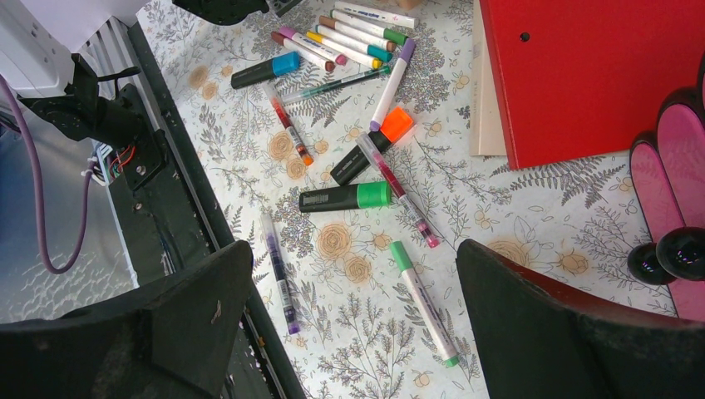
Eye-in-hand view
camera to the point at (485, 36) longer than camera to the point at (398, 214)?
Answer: no
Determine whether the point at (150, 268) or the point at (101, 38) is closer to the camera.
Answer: I'd say the point at (150, 268).
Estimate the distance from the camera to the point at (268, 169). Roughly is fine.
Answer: Close to 0.45 m.
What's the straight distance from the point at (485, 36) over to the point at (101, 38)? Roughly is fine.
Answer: 0.73 m
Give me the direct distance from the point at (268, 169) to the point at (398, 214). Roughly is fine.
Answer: Roughly 0.18 m in a straight line.
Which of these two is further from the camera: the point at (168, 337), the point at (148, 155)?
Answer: I think the point at (148, 155).
